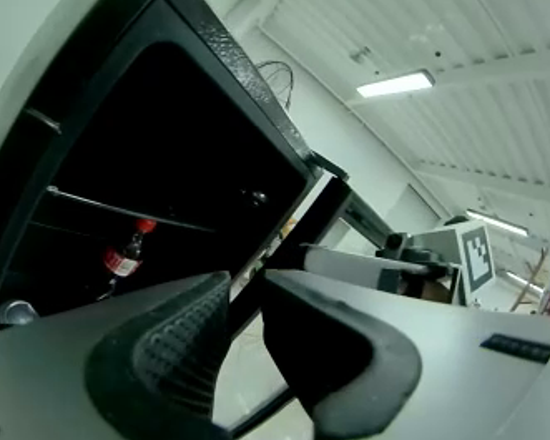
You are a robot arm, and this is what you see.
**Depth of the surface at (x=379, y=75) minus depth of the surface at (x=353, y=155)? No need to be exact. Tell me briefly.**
-121cm.

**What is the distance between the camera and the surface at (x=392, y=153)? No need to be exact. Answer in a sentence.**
That's 402cm.

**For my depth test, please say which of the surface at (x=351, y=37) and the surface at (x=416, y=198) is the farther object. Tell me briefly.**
The surface at (x=416, y=198), I'd say.

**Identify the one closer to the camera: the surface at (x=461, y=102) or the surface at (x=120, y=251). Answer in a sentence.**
The surface at (x=120, y=251) sits closer.

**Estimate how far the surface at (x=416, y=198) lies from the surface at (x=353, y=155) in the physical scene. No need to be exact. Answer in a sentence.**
They're about 162cm apart.

